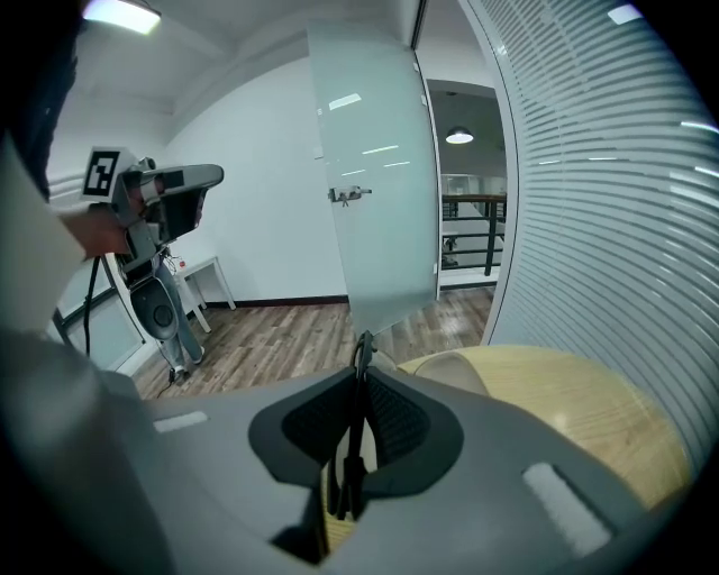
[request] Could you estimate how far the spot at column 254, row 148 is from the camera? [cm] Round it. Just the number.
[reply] 115
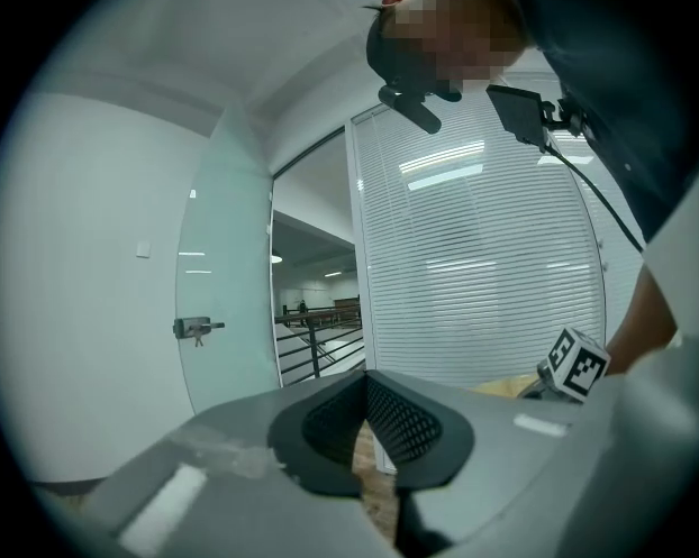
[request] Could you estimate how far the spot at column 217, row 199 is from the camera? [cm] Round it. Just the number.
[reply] 90
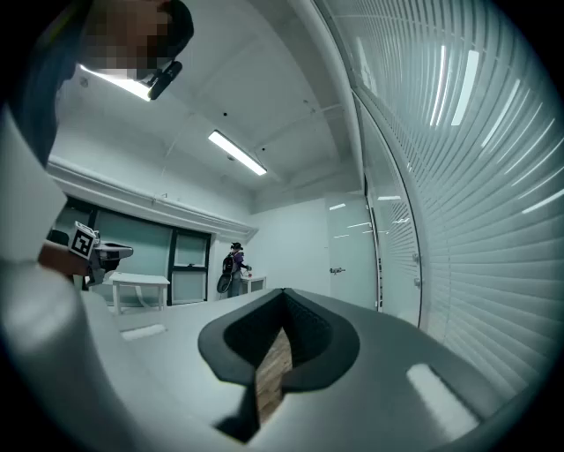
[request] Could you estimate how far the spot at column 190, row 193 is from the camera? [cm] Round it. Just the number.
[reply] 247
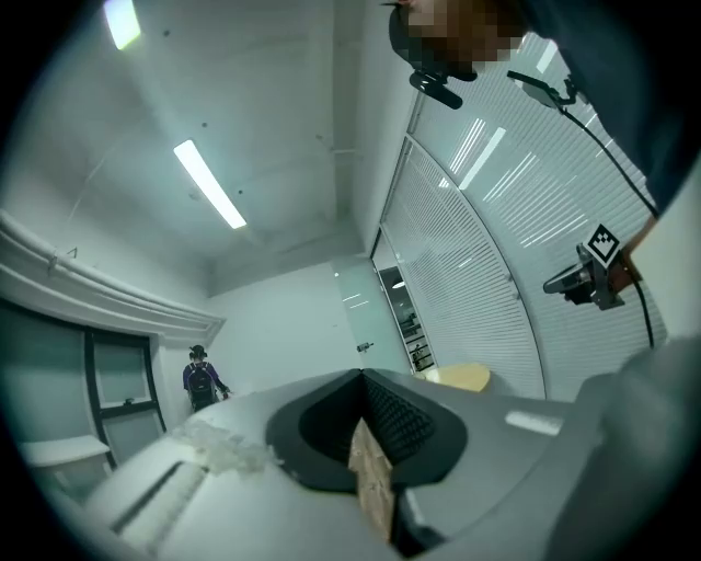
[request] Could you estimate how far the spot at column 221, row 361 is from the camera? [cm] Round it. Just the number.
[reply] 217
